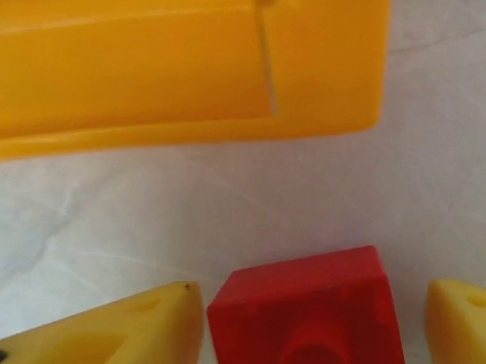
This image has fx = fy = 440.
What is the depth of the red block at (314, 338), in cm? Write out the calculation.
Actual size ≈ 3.1 cm
Edges: (218, 356), (396, 323)
Size in the image = √((396 − 218)² + (356 − 323)²) = 181 px
Depth = focal length × actual size ÷ size in the image = 440 × 3.1 ÷ 181 = 7.5 cm
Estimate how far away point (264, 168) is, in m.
0.096
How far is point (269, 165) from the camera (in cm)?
9.6
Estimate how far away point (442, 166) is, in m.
0.094
